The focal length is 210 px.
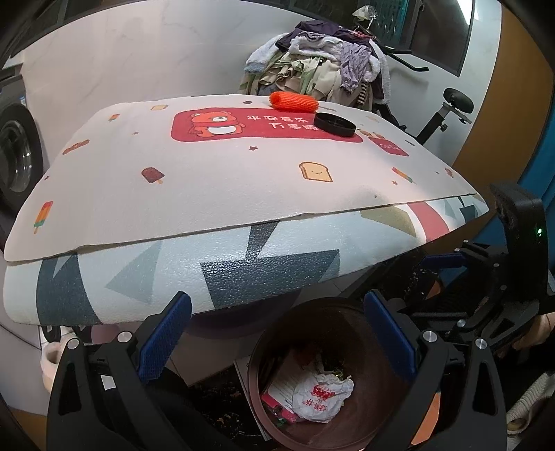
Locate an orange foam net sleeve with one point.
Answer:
(294, 101)

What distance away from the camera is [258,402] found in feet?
0.662

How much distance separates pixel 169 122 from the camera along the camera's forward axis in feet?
1.069

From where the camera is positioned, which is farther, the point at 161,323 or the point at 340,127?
the point at 340,127

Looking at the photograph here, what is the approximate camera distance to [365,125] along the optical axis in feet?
1.694

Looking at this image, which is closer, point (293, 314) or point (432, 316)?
point (432, 316)

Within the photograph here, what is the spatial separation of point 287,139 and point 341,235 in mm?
203

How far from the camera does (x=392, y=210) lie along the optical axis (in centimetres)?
24.8

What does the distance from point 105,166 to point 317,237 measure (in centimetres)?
28.7

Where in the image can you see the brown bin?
(258, 385)

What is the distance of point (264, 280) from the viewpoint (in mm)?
162

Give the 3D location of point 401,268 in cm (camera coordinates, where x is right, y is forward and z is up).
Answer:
(57.9, 85.5, -17.7)

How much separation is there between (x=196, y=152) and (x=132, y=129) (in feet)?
0.597

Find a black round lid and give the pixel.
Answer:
(335, 124)

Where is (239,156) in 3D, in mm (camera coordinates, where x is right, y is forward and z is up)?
(-48, 263, 95)

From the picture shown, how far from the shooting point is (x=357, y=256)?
7.66 inches

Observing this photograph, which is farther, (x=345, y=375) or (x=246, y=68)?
(x=246, y=68)

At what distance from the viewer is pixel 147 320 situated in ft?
0.255

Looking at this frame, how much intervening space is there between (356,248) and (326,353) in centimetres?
33.8

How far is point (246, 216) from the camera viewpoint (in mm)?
195
